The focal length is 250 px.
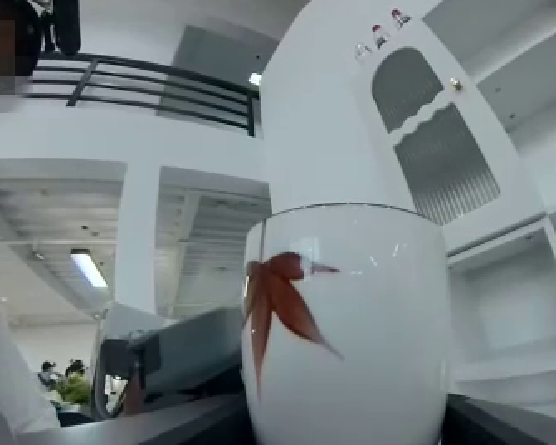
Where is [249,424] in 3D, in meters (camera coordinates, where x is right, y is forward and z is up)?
(-0.013, 0.070, -0.067)

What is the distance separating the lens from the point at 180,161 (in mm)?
1729

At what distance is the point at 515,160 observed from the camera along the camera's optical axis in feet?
1.014

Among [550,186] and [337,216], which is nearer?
[337,216]

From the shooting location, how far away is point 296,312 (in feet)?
0.199

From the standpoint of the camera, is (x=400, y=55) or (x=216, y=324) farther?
(x=400, y=55)

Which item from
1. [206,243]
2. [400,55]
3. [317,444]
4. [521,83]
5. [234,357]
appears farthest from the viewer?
[206,243]

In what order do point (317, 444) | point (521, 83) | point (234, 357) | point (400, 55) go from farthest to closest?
point (400, 55), point (521, 83), point (234, 357), point (317, 444)

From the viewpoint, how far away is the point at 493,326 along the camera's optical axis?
0.467m

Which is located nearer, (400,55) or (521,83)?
(521,83)

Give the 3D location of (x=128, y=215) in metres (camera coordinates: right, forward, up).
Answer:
(-0.856, 1.420, 0.062)

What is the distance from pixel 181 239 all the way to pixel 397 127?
257.0 centimetres

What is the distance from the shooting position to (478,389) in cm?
37.9

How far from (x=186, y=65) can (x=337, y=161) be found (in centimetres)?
252.1

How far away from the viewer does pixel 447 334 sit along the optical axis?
0.197 ft

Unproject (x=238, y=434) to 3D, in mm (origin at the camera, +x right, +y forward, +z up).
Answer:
(-17, 64, -65)

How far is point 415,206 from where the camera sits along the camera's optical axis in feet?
1.650

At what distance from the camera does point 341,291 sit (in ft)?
0.190

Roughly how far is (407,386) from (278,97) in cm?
224.0

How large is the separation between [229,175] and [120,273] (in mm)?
959

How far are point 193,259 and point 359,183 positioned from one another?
2589mm

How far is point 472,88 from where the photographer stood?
394 mm

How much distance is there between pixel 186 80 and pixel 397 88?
8.093 ft
